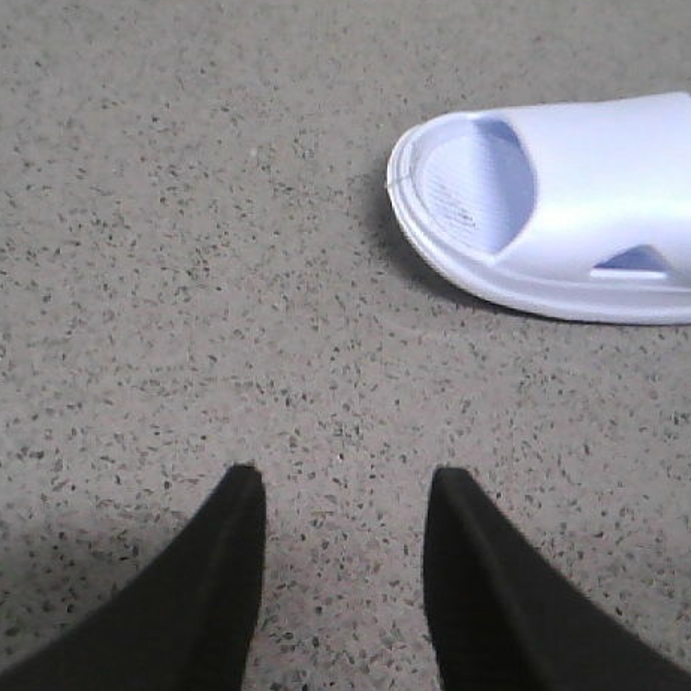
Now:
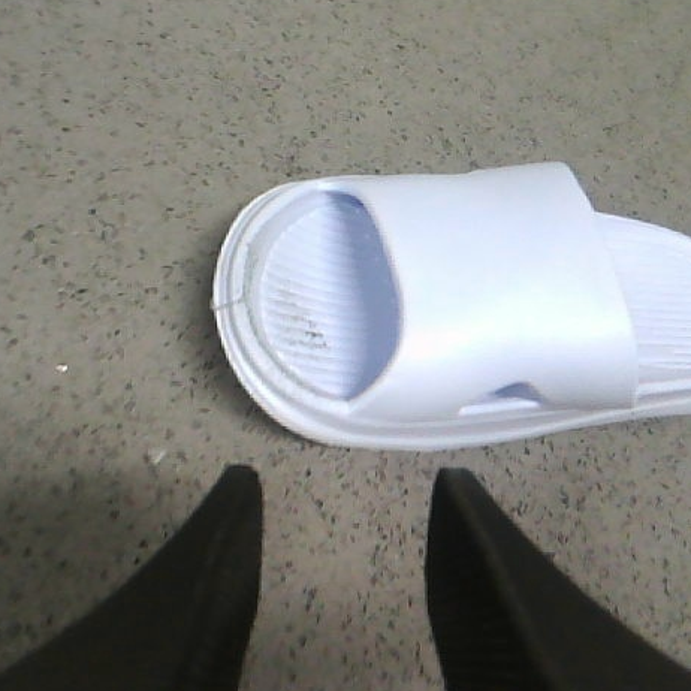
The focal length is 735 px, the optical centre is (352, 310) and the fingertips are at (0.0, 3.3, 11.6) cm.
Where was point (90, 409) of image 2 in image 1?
[296, 261]
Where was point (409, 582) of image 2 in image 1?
[550, 411]
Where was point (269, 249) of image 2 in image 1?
[429, 154]
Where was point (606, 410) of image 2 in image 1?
out of view
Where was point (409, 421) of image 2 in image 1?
[544, 276]
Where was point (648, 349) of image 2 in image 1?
out of view
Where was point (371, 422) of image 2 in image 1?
[512, 273]
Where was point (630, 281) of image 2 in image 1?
out of view
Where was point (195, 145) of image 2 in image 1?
[369, 101]
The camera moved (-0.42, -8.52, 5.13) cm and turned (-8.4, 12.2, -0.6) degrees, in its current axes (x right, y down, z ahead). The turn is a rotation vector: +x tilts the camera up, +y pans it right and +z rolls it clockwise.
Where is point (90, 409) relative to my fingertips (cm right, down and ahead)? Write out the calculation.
In image 1: (296, 261)
Lens distortion: small
Without the rotation = (296, 261) rotated by (8.4, -12.2, 0.6) degrees = (131, 145)
Disparity in y = 145 - 409 = -264 px
Pixels from centre = 145 - 310 = -165 px
Depth = (focal length × move down - pixels from centre × move ahead) / disparity = (735 × (-8.52) - (-165) × 5.13) / (-264) = (-6262.2 - (-846.45)) / (-264) = -5415.75 / (-264) = 20.5 cm
Right of the camera = (x - centre x) × depth / focal length = (90 - 352) × 20.5 / 735 = -7.3 cm
Down from the camera = (y - centre y) × depth / focal length = (409 - 310) × 20.5 / 735 = 2.8 cm
Offset = (right, down, depth) - fingertips = (-7.3, 2.8, 20.5) - (0.0, 3.3, 11.6) = (-7.3, -0.5, 8.9) cm
Is that point where the fingertips would close? no
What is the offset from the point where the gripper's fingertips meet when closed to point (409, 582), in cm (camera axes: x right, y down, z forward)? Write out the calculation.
In image 1: (550, 411)
Lens distortion: small
Without the rotation = (550, 411) rotated by (8.4, -12.2, 0.6) degrees = (387, 302)
Disparity in y = 302 - 582 = -280 px
Pixels from centre = 302 - 310 = -8 px
Depth = (focal length × move down - pixels from centre × move ahead) / disparity = (735 × (-8.52) - (-8) × 5.13) / (-280) = (-6262.2 - (-41.04)) / (-280) = -6221.16 / (-280) = 22.2 cm
Right of the camera = (x - centre x) × depth / focal length = (409 - 352) × 22.2 / 735 = 1.7 cm
Down from the camera = (y - centre y) × depth / focal length = (582 - 310) × 22.2 / 735 = 8.2 cm
Offset = (right, down, depth) - fingertips = (1.7, 8.2, 22.2) - (0.0, 3.3, 11.6) = (1.7, 4.9, 10.6) cm
Is that point where the fingertips would close? no
